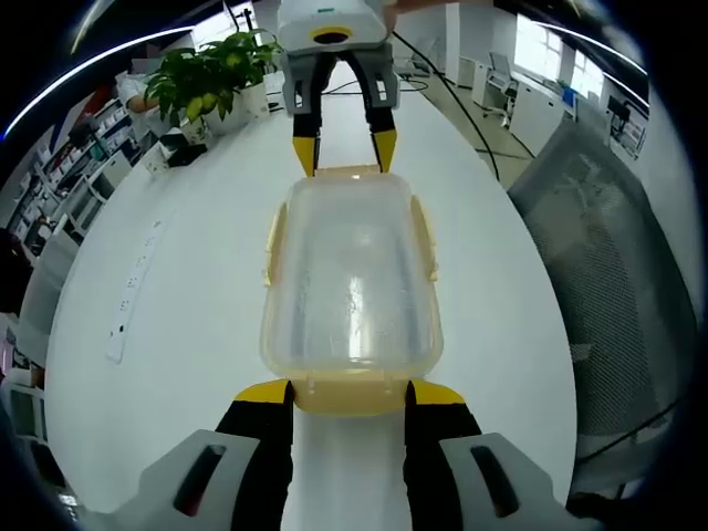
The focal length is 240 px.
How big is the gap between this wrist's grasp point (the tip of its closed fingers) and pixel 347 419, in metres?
0.079

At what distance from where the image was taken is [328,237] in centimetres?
19.2

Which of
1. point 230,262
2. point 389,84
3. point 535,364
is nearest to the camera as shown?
point 389,84

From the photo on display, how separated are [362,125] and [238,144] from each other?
0.938 feet

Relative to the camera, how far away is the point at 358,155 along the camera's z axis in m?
0.348

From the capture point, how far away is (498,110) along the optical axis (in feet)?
6.650

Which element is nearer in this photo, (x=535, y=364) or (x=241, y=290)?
(x=535, y=364)

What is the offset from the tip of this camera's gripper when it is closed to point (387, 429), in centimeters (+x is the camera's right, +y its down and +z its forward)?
(3.3, 7.5, 3.3)

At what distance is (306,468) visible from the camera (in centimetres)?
14.2

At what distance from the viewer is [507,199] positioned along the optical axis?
0.911ft

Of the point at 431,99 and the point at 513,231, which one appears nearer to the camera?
the point at 513,231

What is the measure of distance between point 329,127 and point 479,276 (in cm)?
40.9

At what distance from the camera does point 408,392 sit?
0.102 meters

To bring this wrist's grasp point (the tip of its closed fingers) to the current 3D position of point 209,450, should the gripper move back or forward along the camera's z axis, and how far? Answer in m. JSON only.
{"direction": "back", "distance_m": 0.080}

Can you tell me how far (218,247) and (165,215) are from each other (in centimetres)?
21.0

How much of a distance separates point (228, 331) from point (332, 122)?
0.461 m

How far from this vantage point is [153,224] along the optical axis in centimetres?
33.1

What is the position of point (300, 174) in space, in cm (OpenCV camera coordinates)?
(-7.7, -15.4, 33.3)

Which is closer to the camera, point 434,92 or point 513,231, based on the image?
point 513,231

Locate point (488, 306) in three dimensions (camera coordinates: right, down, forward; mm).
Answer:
(137, 33, 202)

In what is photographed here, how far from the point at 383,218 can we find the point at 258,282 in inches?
5.75

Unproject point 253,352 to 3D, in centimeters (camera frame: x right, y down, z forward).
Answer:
(-9.1, 7.4, 20.0)

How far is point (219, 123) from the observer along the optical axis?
17.93 inches

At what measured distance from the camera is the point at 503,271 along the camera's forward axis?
22.0 centimetres

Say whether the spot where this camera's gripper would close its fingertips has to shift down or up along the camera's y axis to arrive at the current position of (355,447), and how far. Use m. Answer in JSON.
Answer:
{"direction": "down", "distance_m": 0.089}

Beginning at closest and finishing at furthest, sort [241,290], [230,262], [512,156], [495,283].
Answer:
[495,283]
[241,290]
[230,262]
[512,156]
